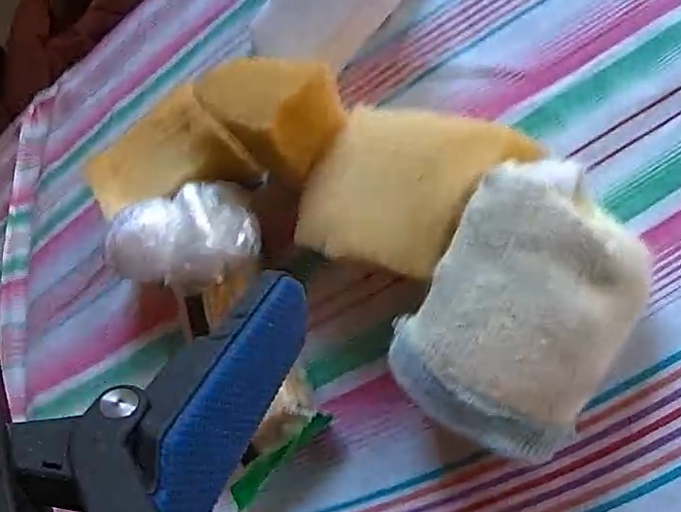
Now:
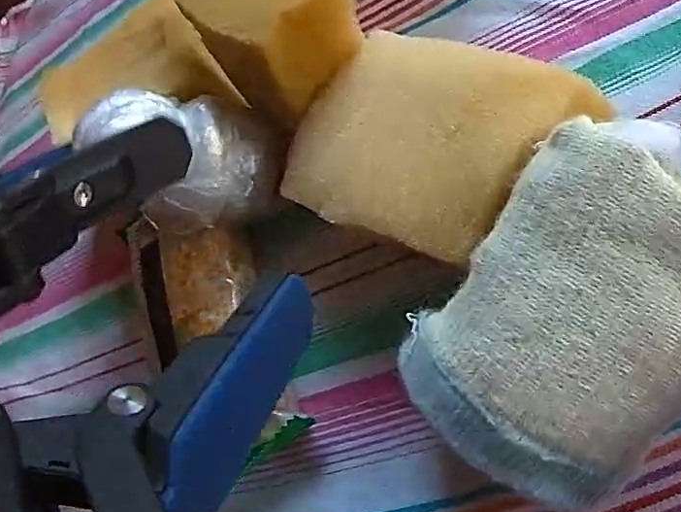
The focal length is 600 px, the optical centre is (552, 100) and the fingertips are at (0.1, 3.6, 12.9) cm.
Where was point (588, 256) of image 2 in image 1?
[508, 262]
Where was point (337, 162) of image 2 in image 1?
[333, 213]
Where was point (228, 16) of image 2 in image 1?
[238, 106]
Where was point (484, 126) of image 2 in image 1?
[440, 175]
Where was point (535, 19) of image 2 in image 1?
[486, 82]
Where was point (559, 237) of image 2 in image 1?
[488, 250]
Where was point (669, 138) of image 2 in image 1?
[570, 172]
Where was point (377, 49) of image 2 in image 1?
[358, 121]
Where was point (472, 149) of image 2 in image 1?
[432, 193]
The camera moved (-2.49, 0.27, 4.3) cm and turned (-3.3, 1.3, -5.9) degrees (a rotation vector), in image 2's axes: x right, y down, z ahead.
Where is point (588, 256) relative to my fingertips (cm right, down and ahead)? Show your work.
Same point in image 1: (508, 262)
Lens distortion: small
Corrected for the turn = (508, 262) rotated by (3.3, -1.3, 5.9) degrees = (481, 220)
Disparity in x = 481 - 588 = -107 px
Pixels from centre = 481 - 552 = -71 px
Depth = (focal length * move right - pixels from centre * move ahead) / disparity = (600 * (-2.49) - (-71) * 4.3) / (-107) = (-1494 - (-305.3)) / (-107) = -1188.7 / (-107) = 11.1 cm
Right of the camera = (x - centre x) * depth / focal length = (588 - 552) * 11.1 / 600 = 0.7 cm
Down from the camera = (y - centre y) * depth / focal length = (256 - 100) * 11.1 / 600 = 2.9 cm
From the fingertips = (right, down, depth) - fingertips = (0.7, 2.9, 11.1) - (0.1, 3.6, 12.9) = (0.6, -0.7, -1.8) cm
Between the fingers? maybe
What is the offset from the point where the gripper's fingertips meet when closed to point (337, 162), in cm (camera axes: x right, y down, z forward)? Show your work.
Same point in image 1: (333, 213)
Lens distortion: too large to triangulate
Estimated depth: about 14.5 cm
Right of the camera: about -5.5 cm
Down from the camera: about 1.6 cm
From the fingertips = (right, down, depth) - fingertips = (-5.5, 1.6, 14.5) - (0.1, 3.6, 12.9) = (-5.6, -2.0, 1.6) cm
Between the fingers? no
